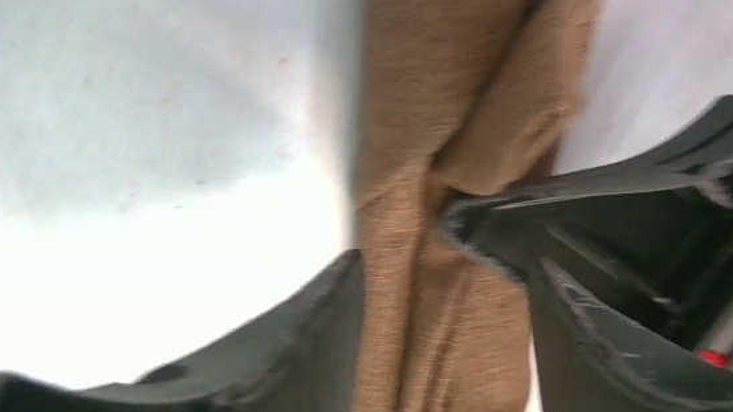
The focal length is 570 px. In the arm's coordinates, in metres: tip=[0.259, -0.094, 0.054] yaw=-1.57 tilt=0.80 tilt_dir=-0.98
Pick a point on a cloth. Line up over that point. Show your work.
Cloth: at (481, 13)
Where the gripper would land: (364, 216)
Error right in the picture ≈ 0.038 m
Error up in the picture ≈ 0.057 m
Picture right, in the arm's axes = (cos(yaw), sin(yaw)) = (cos(-1.57), sin(-1.57)) = (0.001, -1.000)
Picture up, in the arm's axes = (-sin(yaw), cos(yaw)) = (1.000, 0.001)
Move = error right × picture right + error up × picture up = 0.038 × (0.001, -1.000) + 0.057 × (1.000, 0.001) = (0.057, -0.038) m
New position = tip + move = (0.259, -0.094) + (0.057, -0.038) = (0.316, -0.132) m
Distance to move = √(0.057² + (-0.038)²) = 0.069 m
Already lined up (within 0.02 m)? 0.069 ≥ 0.02, so no
